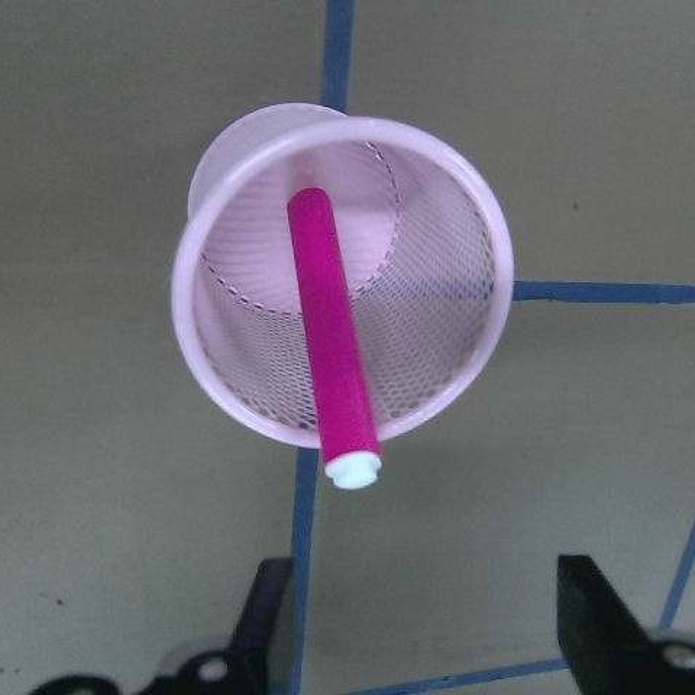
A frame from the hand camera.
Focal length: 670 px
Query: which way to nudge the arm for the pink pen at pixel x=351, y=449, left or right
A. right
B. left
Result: B
